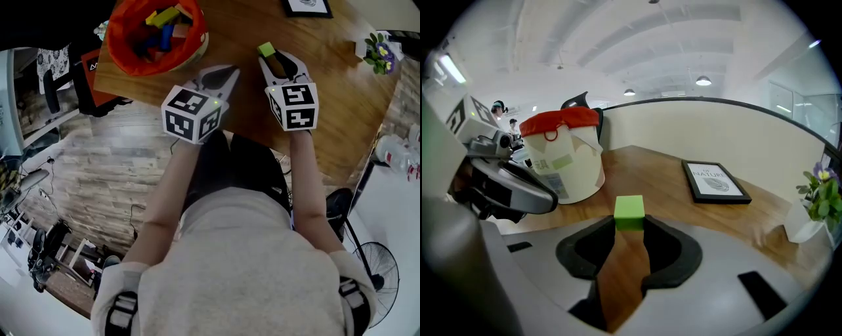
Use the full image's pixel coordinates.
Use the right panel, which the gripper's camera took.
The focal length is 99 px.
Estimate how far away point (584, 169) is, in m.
0.201
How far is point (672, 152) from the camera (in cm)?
50.2
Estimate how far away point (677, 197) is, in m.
0.202
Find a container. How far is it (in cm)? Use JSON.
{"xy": [563, 164], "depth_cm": 16.6}
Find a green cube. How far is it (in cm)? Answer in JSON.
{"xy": [629, 210], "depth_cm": 10.0}
